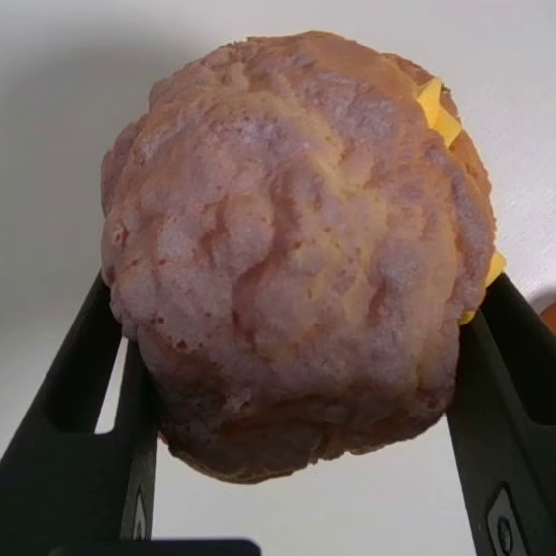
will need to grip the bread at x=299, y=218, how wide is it The bread at x=299, y=218: about 5.5cm.
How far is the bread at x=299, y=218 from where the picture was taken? Its depth is about 8.0cm.
